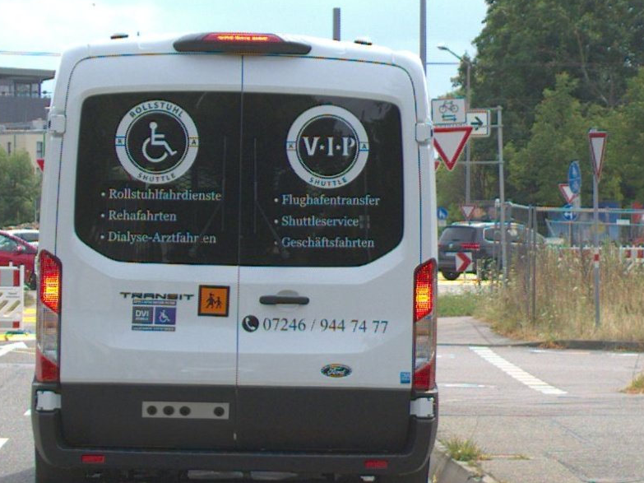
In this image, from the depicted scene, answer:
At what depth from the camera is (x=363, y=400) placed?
12990mm

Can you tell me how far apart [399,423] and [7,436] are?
7.73 m

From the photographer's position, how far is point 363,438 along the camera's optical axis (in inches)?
512

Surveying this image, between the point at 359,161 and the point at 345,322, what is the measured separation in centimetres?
77

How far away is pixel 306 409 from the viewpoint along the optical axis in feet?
42.6

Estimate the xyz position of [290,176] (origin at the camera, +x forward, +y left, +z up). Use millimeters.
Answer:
(13104, 145, 299)

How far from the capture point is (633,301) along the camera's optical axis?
4226cm

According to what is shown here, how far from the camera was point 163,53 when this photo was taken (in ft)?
43.2

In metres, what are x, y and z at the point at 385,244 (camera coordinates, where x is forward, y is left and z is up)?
(13.09, -0.30, -0.02)

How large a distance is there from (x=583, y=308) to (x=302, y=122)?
28.9 metres

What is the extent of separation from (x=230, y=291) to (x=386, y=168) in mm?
924

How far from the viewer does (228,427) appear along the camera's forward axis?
1311 centimetres

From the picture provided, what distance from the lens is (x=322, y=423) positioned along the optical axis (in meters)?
13.0

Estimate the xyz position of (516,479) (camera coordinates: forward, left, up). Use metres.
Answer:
(15.99, -1.10, -1.34)

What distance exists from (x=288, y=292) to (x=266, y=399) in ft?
1.64

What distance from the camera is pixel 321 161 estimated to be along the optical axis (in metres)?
13.1

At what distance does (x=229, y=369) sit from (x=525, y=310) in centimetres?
2988

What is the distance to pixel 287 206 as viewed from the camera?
42.8 ft
